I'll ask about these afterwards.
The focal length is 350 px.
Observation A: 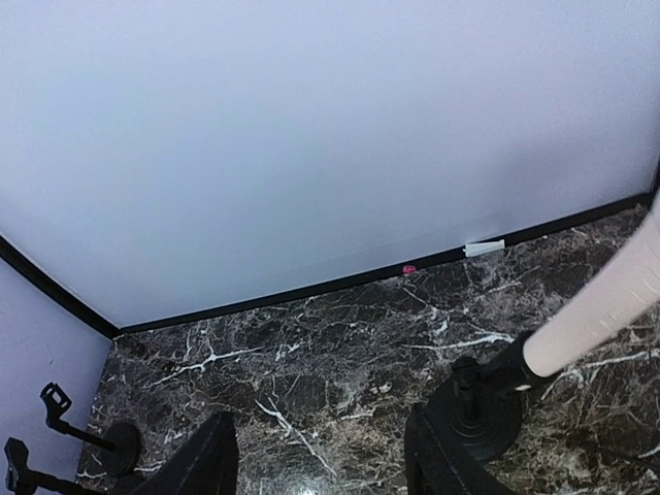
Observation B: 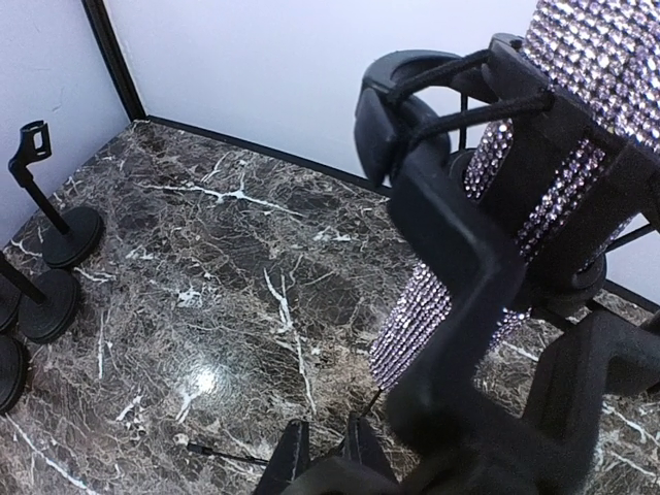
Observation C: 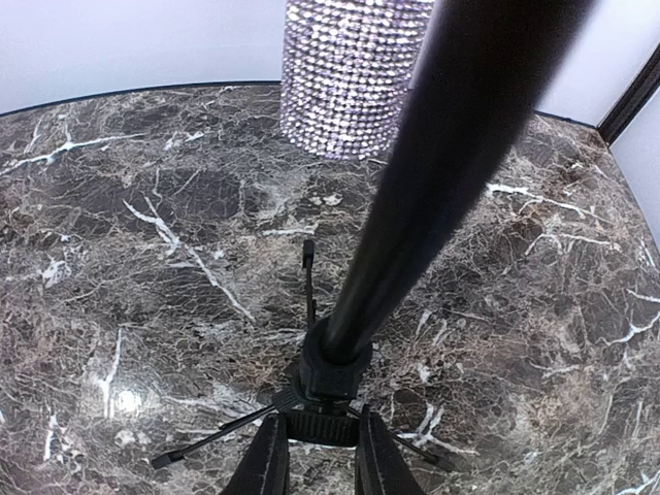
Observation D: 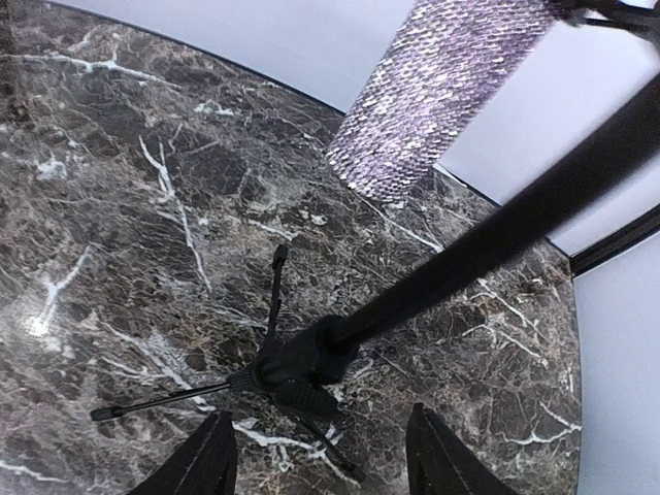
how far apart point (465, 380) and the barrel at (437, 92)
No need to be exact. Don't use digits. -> three hundred nine millimetres
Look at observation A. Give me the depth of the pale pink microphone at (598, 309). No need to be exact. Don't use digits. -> one hundred forty-seven millimetres
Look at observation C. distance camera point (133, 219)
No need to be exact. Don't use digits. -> two hundred eighty-four millimetres
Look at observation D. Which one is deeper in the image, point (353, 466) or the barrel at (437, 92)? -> point (353, 466)
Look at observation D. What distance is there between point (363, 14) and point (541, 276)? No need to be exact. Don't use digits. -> four hundred thirty-four millimetres
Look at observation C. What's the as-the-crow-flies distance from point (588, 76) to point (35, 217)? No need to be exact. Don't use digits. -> seven hundred thirty-five millimetres
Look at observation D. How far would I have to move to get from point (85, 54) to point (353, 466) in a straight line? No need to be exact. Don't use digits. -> five hundred eighteen millimetres
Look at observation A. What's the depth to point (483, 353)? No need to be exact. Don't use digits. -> three hundred eighty-six millimetres
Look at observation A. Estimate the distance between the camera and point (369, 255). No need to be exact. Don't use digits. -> five hundred thirty-eight millimetres
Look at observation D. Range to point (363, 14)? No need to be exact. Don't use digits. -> three hundred forty-two millimetres
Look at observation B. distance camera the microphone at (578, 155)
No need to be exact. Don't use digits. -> sixty-two millimetres
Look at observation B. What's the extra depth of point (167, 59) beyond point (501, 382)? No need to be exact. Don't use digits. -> two hundred two millimetres
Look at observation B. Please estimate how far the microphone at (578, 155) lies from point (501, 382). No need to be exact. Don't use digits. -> three hundred thirteen millimetres
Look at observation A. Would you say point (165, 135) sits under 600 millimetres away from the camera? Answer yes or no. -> yes
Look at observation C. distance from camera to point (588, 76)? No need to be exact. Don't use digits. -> three hundred eighty-three millimetres
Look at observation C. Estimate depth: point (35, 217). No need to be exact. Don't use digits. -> two hundred seventy-six millimetres
